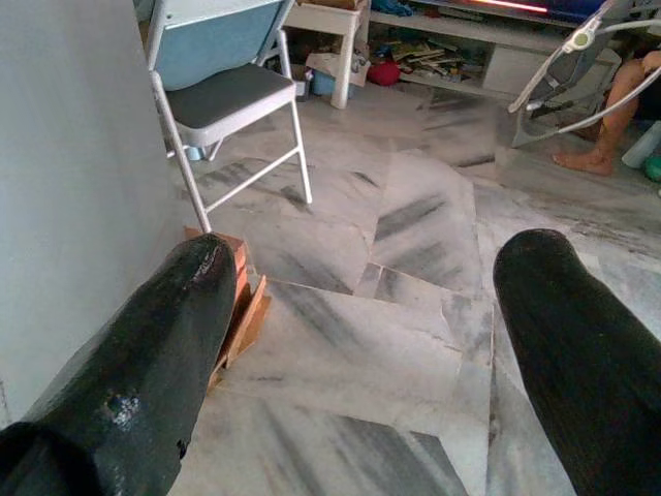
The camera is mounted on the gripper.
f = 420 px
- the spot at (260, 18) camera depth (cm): 95.3
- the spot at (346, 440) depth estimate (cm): 81.3
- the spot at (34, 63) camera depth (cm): 40.5
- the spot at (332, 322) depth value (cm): 100.5
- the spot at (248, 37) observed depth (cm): 98.7
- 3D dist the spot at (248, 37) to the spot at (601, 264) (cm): 120.6
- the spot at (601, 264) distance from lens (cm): 127.6
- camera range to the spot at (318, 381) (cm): 89.4
